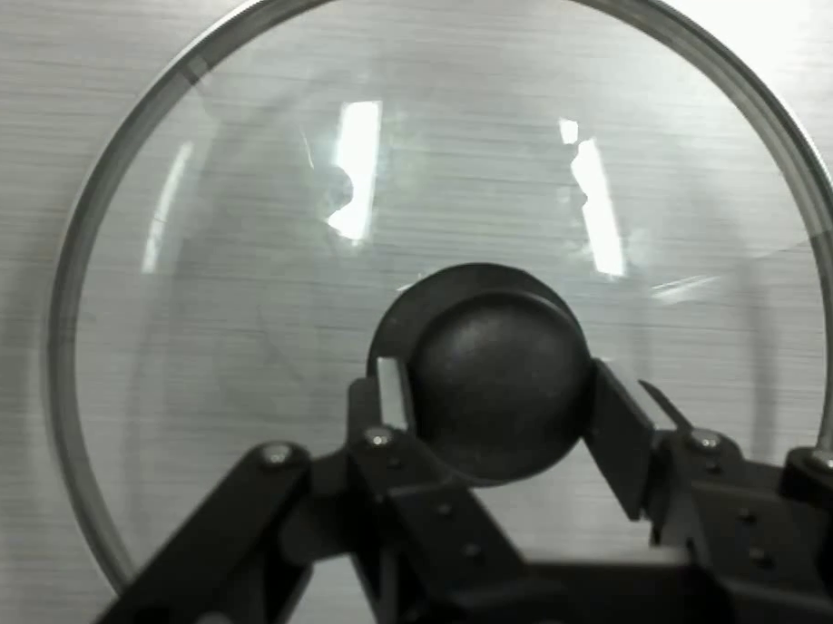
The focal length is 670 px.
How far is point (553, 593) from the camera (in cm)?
7.9
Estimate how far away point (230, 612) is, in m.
0.087
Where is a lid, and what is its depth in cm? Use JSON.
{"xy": [366, 143], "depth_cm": 25.1}
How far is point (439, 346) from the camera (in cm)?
15.8
